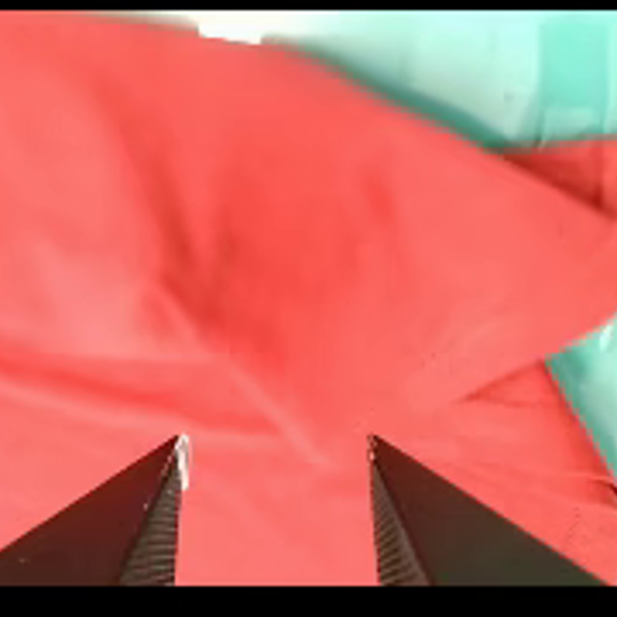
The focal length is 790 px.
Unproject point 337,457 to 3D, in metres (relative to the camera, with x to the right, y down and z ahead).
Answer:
(0.012, 0.059, 0.312)

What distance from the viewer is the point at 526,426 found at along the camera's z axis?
0.289 meters

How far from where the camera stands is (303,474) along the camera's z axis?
0.318 m

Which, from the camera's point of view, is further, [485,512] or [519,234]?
[519,234]

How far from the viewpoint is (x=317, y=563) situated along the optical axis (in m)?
0.331

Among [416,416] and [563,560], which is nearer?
[563,560]

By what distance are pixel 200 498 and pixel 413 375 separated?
10.7 cm

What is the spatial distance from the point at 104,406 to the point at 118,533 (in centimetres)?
20.7

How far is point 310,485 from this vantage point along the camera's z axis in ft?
1.048

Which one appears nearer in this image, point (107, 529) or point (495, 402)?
point (107, 529)

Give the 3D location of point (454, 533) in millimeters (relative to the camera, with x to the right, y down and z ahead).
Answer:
(22, 33, 118)

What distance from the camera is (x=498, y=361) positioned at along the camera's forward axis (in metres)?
0.283

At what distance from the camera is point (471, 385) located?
0.287m

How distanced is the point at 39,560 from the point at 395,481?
0.208 ft

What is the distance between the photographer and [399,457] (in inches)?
5.90

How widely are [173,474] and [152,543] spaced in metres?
0.017

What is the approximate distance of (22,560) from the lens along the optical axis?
0.350ft

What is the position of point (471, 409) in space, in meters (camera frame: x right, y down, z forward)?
(0.059, 0.037, 0.291)

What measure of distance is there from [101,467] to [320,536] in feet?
0.327

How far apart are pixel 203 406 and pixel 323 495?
0.203 feet

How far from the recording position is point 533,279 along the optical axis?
268 millimetres
